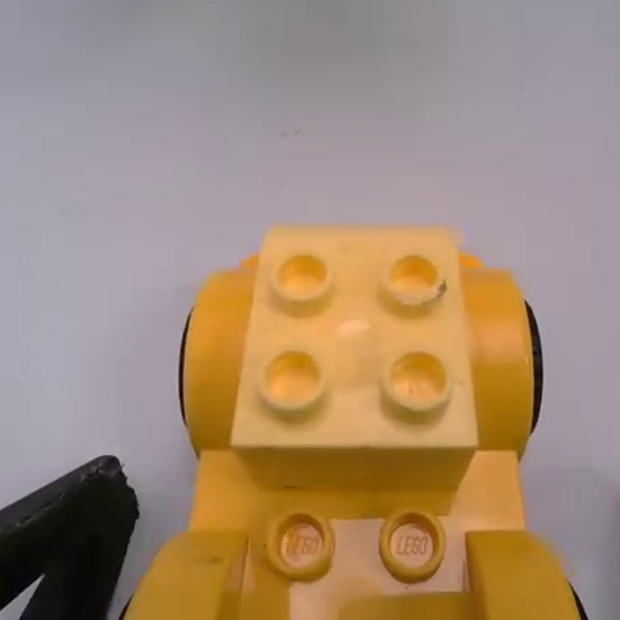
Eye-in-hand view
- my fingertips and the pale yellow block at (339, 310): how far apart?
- 1.4 inches
